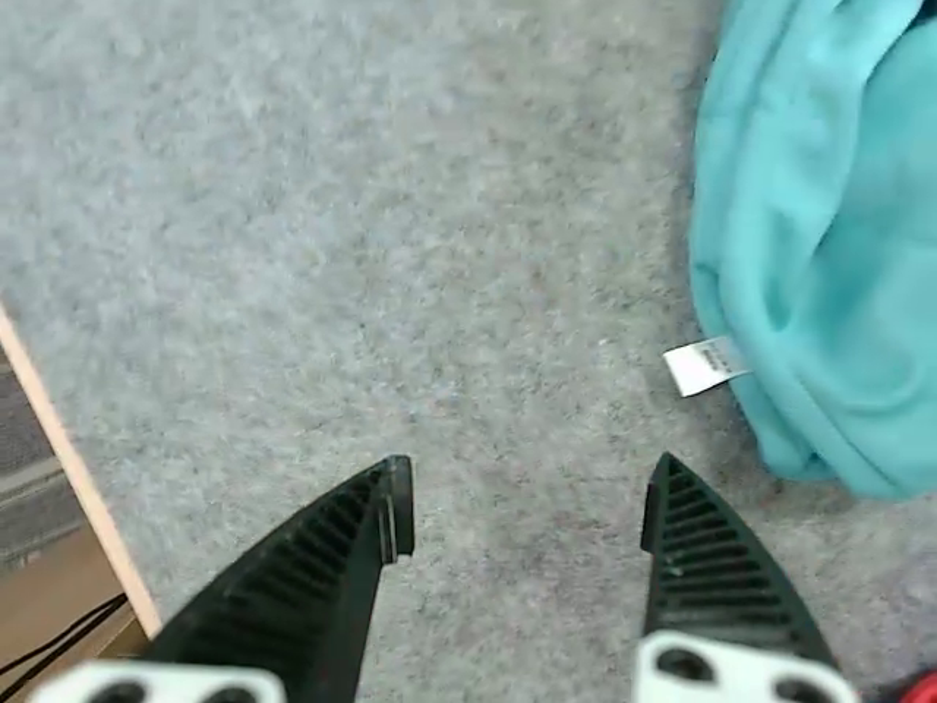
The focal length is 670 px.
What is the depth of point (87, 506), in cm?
20.3
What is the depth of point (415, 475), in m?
0.20
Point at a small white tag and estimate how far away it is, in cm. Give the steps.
Position in the image: (706, 365)
Edges: (697, 342), (715, 385)
Size in the image = √((715 − 697)² + (385 − 342)²) = 47 px
Actual size ≈ 1.3 cm
Distance from the camera = focal length × actual size ÷ size in the image = 670 × 1.3 ÷ 47 = 18.5 cm
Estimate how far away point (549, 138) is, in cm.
18.3
